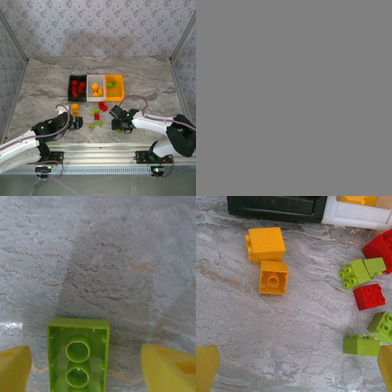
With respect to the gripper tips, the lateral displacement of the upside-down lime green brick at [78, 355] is 4mm to the left.
